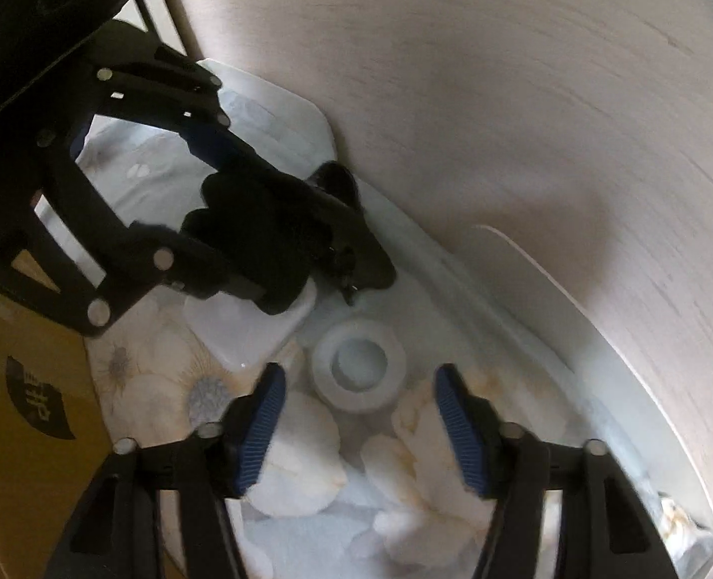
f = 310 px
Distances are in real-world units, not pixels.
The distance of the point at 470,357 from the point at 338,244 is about 8.3 centimetres.
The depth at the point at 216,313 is 14.9 centimetres.
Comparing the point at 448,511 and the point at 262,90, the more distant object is the point at 262,90.
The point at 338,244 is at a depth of 14.2 centimetres.
